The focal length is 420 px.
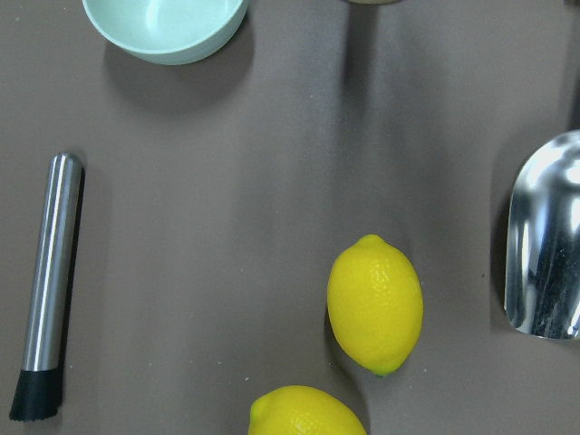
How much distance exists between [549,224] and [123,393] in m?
0.348

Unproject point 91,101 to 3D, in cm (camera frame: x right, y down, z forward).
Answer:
(-17.7, -10.1, 37.1)

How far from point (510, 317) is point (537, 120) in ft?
0.518

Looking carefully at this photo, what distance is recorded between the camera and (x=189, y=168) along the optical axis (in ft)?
1.159

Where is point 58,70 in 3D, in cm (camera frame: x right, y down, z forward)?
(-21.1, -13.2, 37.9)

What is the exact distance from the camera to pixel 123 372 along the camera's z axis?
1.089 ft

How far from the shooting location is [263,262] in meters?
0.336

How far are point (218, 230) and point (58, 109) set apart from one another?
0.185m

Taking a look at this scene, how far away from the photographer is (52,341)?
1.060 ft

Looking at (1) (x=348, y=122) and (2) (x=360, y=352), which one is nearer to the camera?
(2) (x=360, y=352)

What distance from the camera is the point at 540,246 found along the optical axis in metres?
0.306

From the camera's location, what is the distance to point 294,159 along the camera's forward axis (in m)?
0.347

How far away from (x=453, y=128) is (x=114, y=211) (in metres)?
0.288

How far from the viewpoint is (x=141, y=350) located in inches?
13.13

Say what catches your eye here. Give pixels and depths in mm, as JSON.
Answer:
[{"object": "lemons", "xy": [375, 304], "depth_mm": 263}]

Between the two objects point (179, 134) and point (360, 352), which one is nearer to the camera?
point (360, 352)

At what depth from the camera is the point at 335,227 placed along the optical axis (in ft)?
1.100

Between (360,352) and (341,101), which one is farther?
(341,101)
